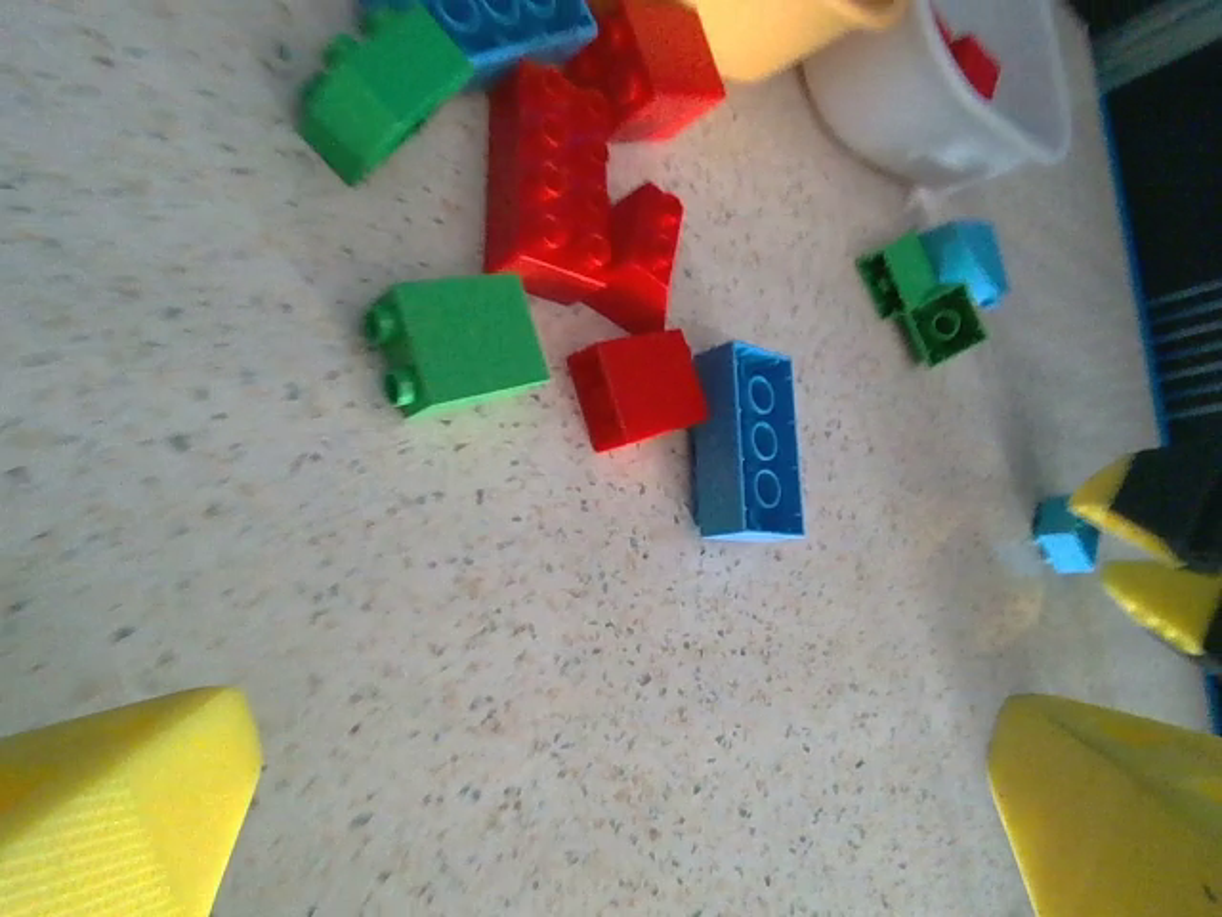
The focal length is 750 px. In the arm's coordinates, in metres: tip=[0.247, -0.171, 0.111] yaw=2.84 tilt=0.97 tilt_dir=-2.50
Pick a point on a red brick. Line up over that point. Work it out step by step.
Red brick: pixel (636, 386)
Spot straight below the gripper: (333, 695)
Gap right in the picture ~ 0.076 m
Gap up in the picture ~ 0.088 m
Picture right, in the arm's axes = (cos(yaw), sin(yaw)) = (cos(2.84), sin(2.84)) = (-0.955, 0.297)
Picture up, in the arm's axes = (-sin(yaw), cos(yaw)) = (-0.297, -0.955)
Move = gap right * picture right + gap up * picture up = 0.076 * (-0.955, 0.297) + 0.088 * (-0.297, -0.955) = (-0.099, -0.061) m
Goal = tip + move = (0.247, -0.171) + (-0.099, -0.061) = (0.148, -0.232) m
Length of the move = sqrt((-0.099)**2 + (-0.061)**2) = 0.116 m
Lined up before the move (within 0.02 m)? 0.116 >= 0.02, so no
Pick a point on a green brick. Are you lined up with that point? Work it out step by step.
Green brick: pixel (455, 339)
Spot straight below the gripper: (333, 695)
Gap right in the picture ~ 0.016 m
Gap up in the picture ~ 0.087 m
Picture right, in the arm's axes = (cos(yaw), sin(yaw)) = (cos(2.84), sin(2.84)) = (-0.955, 0.297)
Picture up, in the arm's axes = (-sin(yaw), cos(yaw)) = (-0.297, -0.955)
Move = gap right * picture right + gap up * picture up = 0.016 * (-0.955, 0.297) + 0.087 * (-0.297, -0.955) = (-0.041, -0.078) m
Goal = tip + move = (0.247, -0.171) + (-0.041, -0.078) = (0.206, -0.249) m
Length of the move = sqrt((-0.041)**2 + (-0.078)**2) = 0.088 m
Lined up (within 0.02 m)? 0.088 >= 0.02, so no
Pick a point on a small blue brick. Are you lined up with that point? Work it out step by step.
Small blue brick: pixel (1062, 535)
Spot straight below the gripper: (333, 695)
Gap right in the picture ~ 0.387 m
Gap up in the picture ~ 0.073 m
Picture right, in the arm's axes = (cos(yaw), sin(yaw)) = (cos(2.84), sin(2.84)) = (-0.955, 0.297)
Picture up, in the arm's axes = (-sin(yaw), cos(yaw)) = (-0.297, -0.955)
Move = gap right * picture right + gap up * picture up = 0.387 * (-0.955, 0.297) + 0.073 * (-0.297, -0.955) = (-0.391, 0.045) m
Goal = tip + move = (0.247, -0.171) + (-0.391, 0.045) = (-0.144, -0.126) m
Length of the move = sqrt((-0.391)**2 + 0.045**2) = 0.394 m
Lined up (within 0.02 m)? 0.394 >= 0.02, so no
